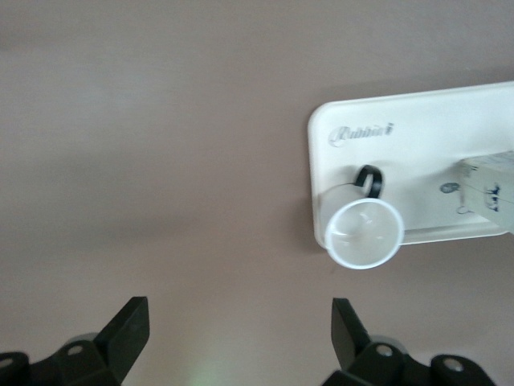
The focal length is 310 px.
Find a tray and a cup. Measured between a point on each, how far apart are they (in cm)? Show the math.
Tray: at (414, 136), depth: about 42.9 cm
Cup: at (363, 228), depth: about 47.0 cm
Offset across the image: about 14.4 cm
Depth offset = 47.0 - 42.9 = 4.1 cm
Distance = sqrt(offset across the image^2 + depth offset^2) = sqrt(14.4^2 + 4.1^2) = 15.0 cm
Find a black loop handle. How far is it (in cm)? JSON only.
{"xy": [368, 169], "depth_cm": 39.8}
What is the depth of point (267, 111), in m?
0.423
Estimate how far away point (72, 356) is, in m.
0.101
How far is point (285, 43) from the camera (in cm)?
39.6
